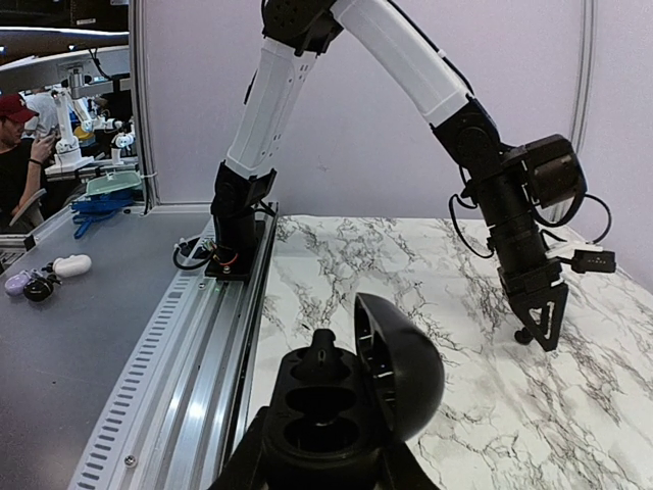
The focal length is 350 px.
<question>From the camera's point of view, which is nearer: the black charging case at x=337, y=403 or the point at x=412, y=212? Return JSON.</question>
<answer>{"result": "black charging case at x=337, y=403"}</answer>
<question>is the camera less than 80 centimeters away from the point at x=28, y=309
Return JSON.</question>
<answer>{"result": true}</answer>
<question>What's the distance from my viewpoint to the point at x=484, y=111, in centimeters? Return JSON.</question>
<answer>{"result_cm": 31.6}</answer>
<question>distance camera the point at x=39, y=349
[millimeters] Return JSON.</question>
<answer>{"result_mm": 330}</answer>
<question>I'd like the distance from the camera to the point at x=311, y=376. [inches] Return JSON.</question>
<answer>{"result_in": 3.5}</answer>
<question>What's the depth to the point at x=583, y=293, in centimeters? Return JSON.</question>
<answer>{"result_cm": 46.6}</answer>
